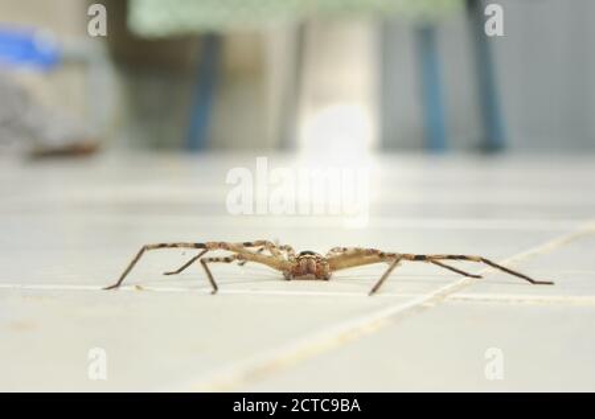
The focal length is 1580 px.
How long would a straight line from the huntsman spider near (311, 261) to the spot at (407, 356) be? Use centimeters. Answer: 10.1
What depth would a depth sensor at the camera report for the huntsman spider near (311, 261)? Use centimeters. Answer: 41.4
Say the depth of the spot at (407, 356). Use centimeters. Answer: 31.6
